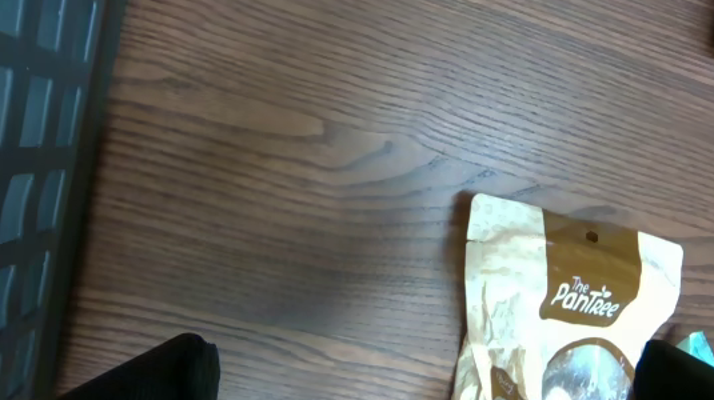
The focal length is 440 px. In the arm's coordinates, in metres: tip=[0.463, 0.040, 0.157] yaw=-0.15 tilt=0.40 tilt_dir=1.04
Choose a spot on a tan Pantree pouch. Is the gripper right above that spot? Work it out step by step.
Tan Pantree pouch: pixel (574, 280)
Where the gripper would land: (377, 241)
Error right in the image ≈ 0.105 m
Error up in the image ≈ -0.018 m
Image right, in the arm's axes = (cos(yaw), sin(yaw)) = (cos(-0.15), sin(-0.15)) = (0.989, -0.149)
Image up, in the arm's axes = (-sin(yaw), cos(yaw)) = (0.149, 0.989)
Move = error right × image right + error up × image up = 0.105 × (0.989, -0.149) + (-0.018) × (0.149, 0.989) = (0.101, -0.033) m
Target = tip + move = (0.463, 0.040) + (0.101, -0.033) = (0.564, 0.007) m
Length of the move = √(0.101² + (-0.033)²) = 0.106 m
Lined up (within 0.02 m)? 0.106 ≥ 0.02, so no
